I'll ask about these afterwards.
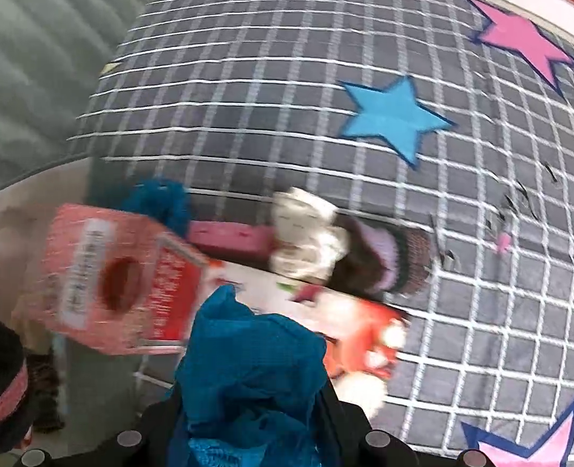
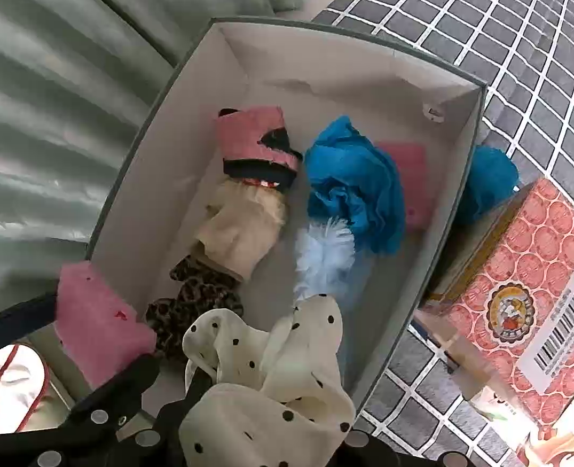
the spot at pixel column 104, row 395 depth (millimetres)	102
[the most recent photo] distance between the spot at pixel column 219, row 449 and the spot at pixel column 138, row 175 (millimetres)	199
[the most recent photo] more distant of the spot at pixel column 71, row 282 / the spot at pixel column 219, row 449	spot at pixel column 71, row 282
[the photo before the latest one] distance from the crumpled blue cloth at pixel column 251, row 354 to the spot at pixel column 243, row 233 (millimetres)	172
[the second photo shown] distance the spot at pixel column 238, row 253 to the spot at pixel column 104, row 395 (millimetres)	141
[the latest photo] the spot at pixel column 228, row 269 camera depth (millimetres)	250
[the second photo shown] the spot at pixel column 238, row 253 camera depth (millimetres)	230
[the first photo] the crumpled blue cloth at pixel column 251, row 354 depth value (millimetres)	96
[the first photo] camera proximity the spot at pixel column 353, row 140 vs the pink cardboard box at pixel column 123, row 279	pink cardboard box at pixel column 123, row 279
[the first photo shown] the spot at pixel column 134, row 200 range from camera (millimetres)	268
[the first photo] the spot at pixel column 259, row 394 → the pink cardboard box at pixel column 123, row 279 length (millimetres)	101
